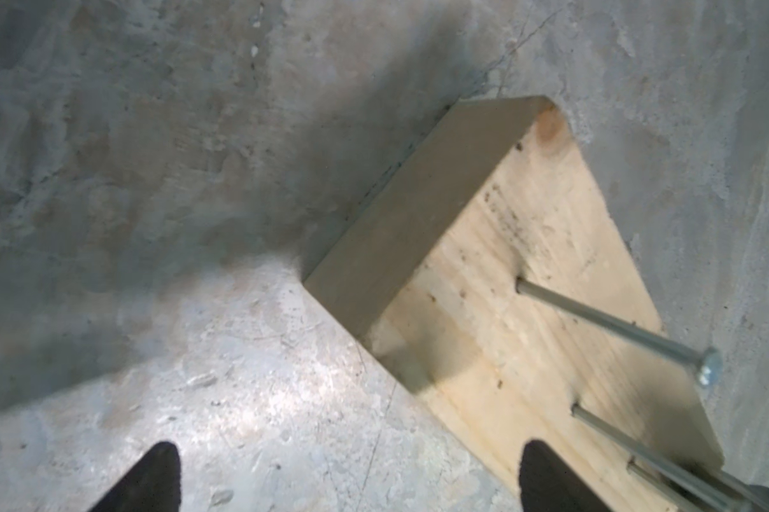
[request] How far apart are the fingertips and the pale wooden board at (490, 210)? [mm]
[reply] 66 mm
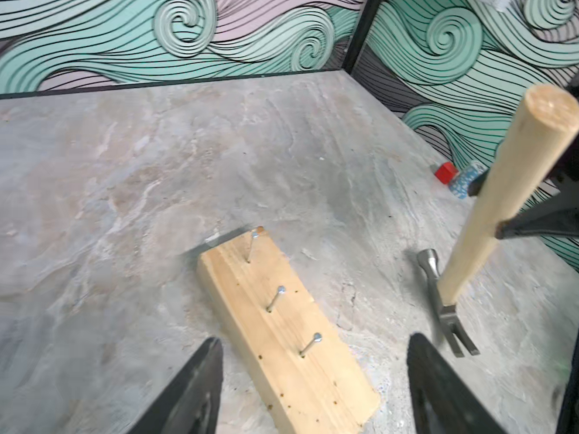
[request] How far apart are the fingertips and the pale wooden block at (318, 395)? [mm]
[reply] 203 mm
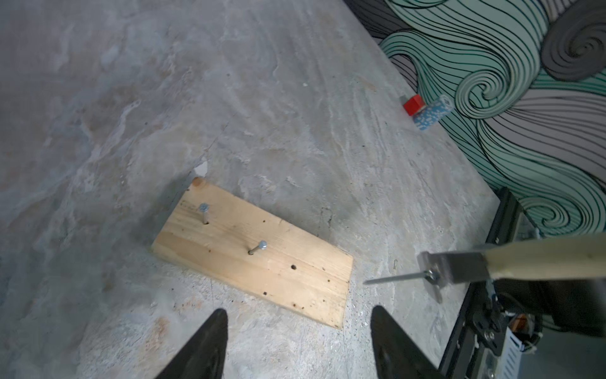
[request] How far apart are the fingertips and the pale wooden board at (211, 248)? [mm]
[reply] 139 mm
